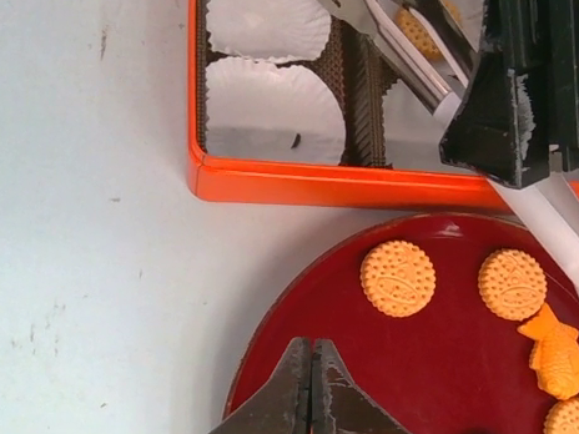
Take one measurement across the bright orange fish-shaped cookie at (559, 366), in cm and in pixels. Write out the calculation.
Real span ≈ 6.1 cm
Edges: (541, 308), (570, 398)
Apparent span = sqrt((570 - 541)^2 + (398 - 308)^2) = 95 px
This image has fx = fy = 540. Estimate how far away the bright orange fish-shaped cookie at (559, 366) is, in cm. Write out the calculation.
Distance from the camera = focal length * real span / apparent span = 540 * 6.1 / 95 = 34.7 cm
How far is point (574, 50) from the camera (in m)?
0.202
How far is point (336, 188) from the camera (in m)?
0.314
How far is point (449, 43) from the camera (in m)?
0.292
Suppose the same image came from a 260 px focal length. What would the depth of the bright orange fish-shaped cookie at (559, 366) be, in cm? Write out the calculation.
Distance from the camera = focal length * real span / apparent span = 260 * 6.1 / 95 = 16.7 cm
